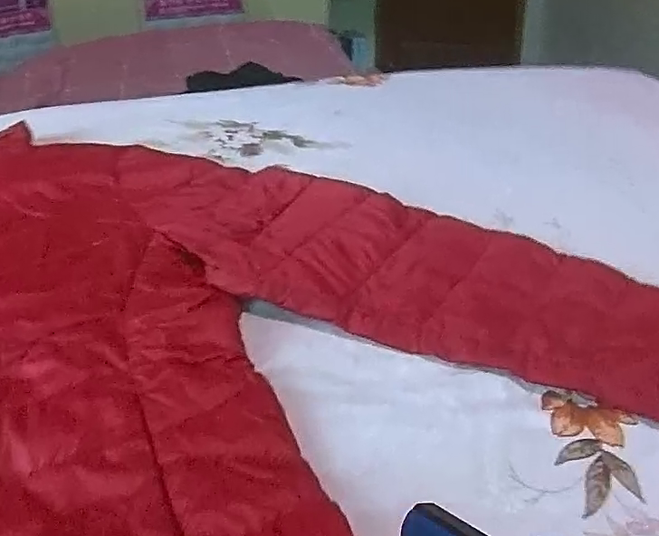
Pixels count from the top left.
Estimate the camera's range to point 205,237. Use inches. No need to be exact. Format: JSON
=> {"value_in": 18}
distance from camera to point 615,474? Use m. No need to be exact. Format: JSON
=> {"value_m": 0.31}
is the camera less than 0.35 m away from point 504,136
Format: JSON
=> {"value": false}
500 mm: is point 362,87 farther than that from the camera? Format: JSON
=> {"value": true}
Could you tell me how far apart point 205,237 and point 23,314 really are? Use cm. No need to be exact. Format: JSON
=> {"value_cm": 13}
